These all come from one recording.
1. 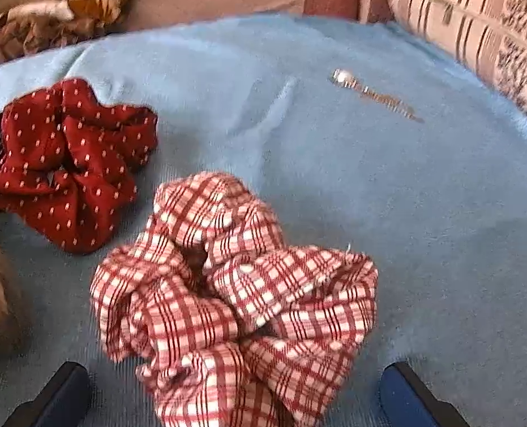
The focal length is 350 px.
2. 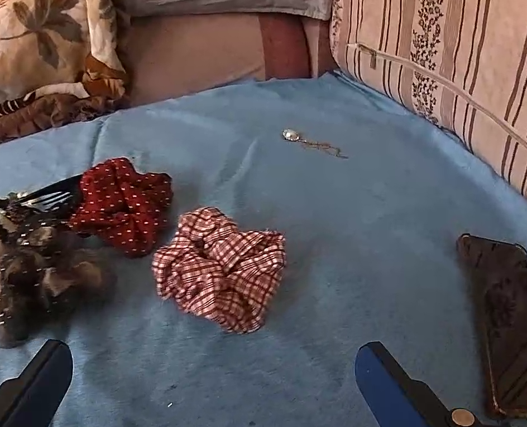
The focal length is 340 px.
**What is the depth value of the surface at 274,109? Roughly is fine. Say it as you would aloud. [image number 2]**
forty-eight centimetres

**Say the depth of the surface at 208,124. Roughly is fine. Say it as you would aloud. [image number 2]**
forty-four centimetres

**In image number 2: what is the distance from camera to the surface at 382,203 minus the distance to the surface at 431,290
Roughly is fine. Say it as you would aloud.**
eight centimetres

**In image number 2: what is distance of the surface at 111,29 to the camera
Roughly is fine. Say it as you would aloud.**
forty-three centimetres

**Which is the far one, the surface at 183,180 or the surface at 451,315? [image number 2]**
the surface at 183,180

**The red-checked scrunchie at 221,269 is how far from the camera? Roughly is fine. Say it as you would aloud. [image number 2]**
twenty-one centimetres

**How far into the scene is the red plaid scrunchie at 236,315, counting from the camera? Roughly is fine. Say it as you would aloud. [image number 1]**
nine centimetres

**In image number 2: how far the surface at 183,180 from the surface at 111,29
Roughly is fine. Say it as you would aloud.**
thirty-one centimetres

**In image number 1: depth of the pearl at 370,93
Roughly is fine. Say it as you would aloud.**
twenty-seven centimetres

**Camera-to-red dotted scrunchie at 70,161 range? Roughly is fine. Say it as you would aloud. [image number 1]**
fourteen centimetres

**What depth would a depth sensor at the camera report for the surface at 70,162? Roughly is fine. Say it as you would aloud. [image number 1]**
fourteen centimetres

